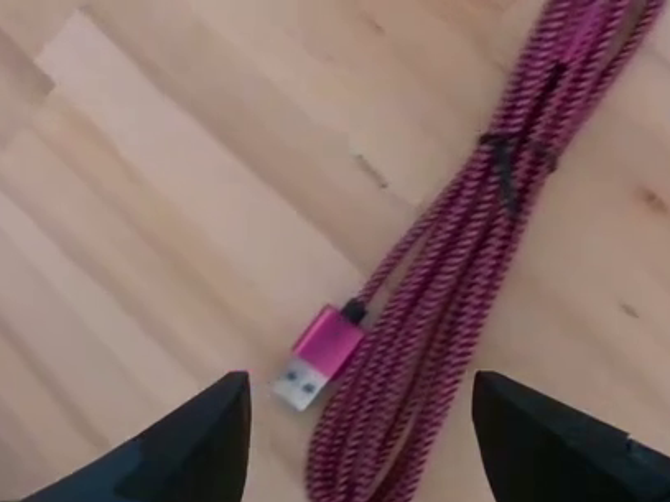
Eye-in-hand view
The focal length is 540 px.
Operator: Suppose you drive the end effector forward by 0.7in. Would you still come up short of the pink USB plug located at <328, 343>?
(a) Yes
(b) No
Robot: (a)
